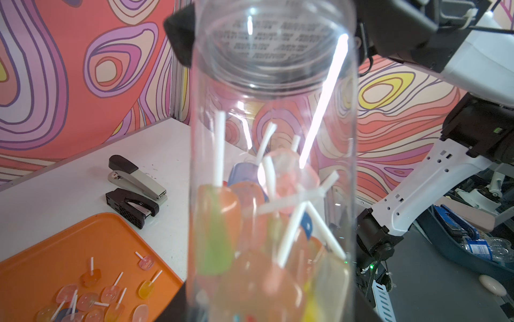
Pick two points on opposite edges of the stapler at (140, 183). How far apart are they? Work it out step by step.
Actual span ~ 15.2 cm
Opposite edges: (108, 164), (166, 199)
Apparent span = sqrt((166 - 108)**2 + (199 - 164)**2) = 68 px
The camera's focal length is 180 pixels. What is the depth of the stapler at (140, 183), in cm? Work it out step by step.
Distance = focal length * actual span / apparent span = 180 * 15.2 / 68 = 40.2 cm
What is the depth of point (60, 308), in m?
0.253
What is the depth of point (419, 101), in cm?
55.4
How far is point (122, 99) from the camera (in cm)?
56.8
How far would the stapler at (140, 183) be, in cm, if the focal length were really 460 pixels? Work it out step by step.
Distance = focal length * actual span / apparent span = 460 * 15.2 / 68 = 102.8 cm
